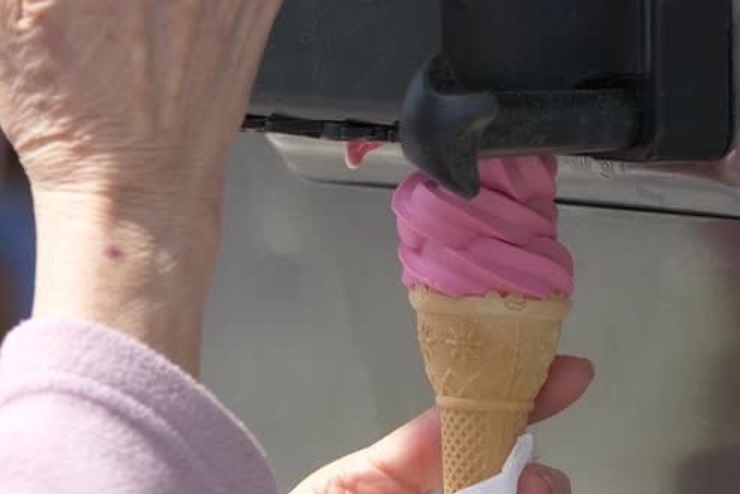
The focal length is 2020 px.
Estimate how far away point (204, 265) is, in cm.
59.3
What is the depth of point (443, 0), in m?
0.616
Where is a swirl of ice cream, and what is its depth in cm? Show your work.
Pixel: (485, 233)
Opposite edges: (400, 233), (556, 233)
Size in pixels = 556 − 400 = 156 px
Actual size ≈ 5.2 cm
Distance = focal length × actual size / size in pixels = 2020 × 5.2 / 156 = 67.3 cm
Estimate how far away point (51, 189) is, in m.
0.580
